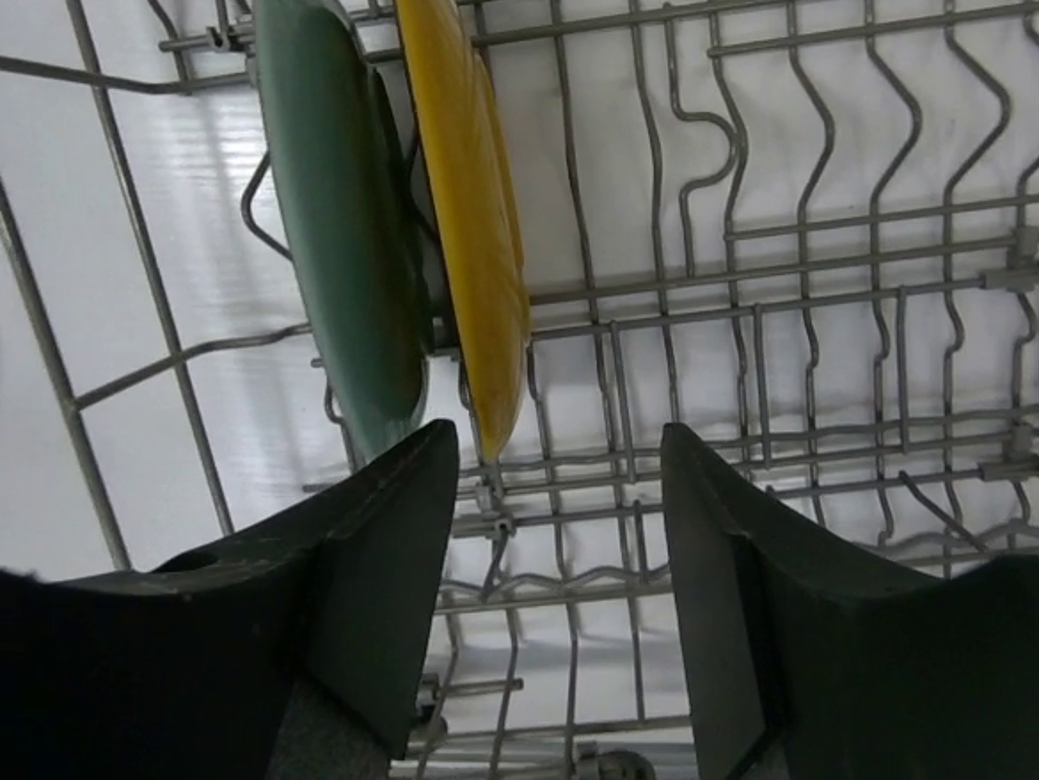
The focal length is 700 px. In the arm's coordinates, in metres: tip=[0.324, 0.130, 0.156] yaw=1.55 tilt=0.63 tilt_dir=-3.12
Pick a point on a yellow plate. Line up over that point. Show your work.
Yellow plate: at (466, 194)
Where the gripper would land: (584, 312)
Error right in the image ≈ -0.020 m
Error up in the image ≈ 0.051 m
Image right, in the arm's axes = (cos(yaw), sin(yaw)) = (cos(1.55), sin(1.55)) = (0.021, 1.000)
Image up, in the arm's axes = (-sin(yaw), cos(yaw)) = (-1.000, 0.021)
Move = error right × image right + error up × image up = -0.020 × (0.021, 1.000) + 0.051 × (-1.000, 0.021) = (-0.051, -0.019) m
Target = tip + move = (0.324, 0.130) + (-0.051, -0.019) = (0.273, 0.111) m
Length of the move = √((-0.051)² + (-0.019)²) = 0.054 m
Lined up before the move (within 0.02 m)? 0.054 ≥ 0.02, so no
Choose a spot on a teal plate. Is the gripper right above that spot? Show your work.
Teal plate: at (338, 212)
Where the gripper would land: (584, 312)
Error right in the image ≈ -0.048 m
Error up in the image ≈ 0.047 m
Image right, in the arm's axes = (cos(yaw), sin(yaw)) = (cos(1.55), sin(1.55)) = (0.021, 1.000)
Image up, in the arm's axes = (-sin(yaw), cos(yaw)) = (-1.000, 0.021)
Move = error right × image right + error up × image up = -0.048 × (0.021, 1.000) + 0.047 × (-1.000, 0.021) = (-0.048, -0.047) m
Target = tip + move = (0.324, 0.130) + (-0.048, -0.047) = (0.276, 0.083) m
Length of the move = √((-0.048)² + (-0.047)²) = 0.067 m
Lined up (within 0.02 m)? 0.067 ≥ 0.02, so no
